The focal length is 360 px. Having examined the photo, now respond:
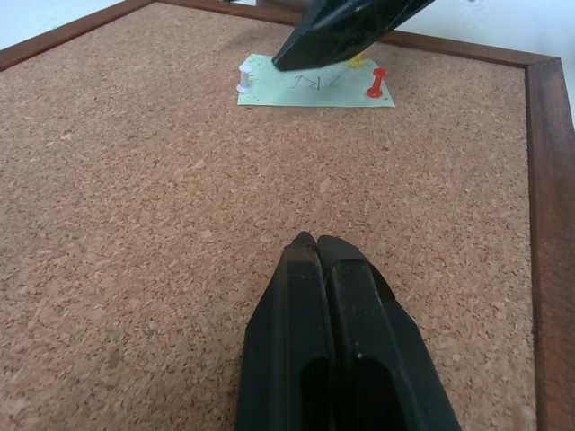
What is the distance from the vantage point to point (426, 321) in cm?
9.5

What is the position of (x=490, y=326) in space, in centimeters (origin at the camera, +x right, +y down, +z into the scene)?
(5.4, 3.0, 9.4)

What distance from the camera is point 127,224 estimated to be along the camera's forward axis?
0.12 m

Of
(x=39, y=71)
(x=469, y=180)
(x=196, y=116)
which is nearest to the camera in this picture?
(x=469, y=180)

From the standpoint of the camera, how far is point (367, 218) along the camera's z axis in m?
0.12

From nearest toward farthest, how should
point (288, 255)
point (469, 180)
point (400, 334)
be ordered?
1. point (400, 334)
2. point (288, 255)
3. point (469, 180)

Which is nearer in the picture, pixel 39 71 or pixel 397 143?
pixel 397 143

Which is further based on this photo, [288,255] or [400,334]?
[288,255]

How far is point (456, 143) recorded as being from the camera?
150 mm

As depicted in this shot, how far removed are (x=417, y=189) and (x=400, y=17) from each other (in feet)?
0.22

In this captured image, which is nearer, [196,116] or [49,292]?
[49,292]

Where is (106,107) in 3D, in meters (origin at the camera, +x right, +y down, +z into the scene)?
(-0.085, -0.051, 0.164)

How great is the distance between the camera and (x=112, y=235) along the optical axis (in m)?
0.11

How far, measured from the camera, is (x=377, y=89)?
0.575 ft

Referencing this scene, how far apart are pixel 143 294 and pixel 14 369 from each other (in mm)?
33

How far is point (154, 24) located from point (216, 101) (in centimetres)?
11.4

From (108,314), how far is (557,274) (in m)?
0.13

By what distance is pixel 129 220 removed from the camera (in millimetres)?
117

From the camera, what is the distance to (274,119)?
0.522ft

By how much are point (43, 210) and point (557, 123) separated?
0.21m

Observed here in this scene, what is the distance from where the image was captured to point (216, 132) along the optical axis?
0.15 meters

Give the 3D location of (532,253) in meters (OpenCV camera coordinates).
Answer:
(0.077, 0.012, 0.111)

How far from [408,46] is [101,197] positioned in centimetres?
19.7
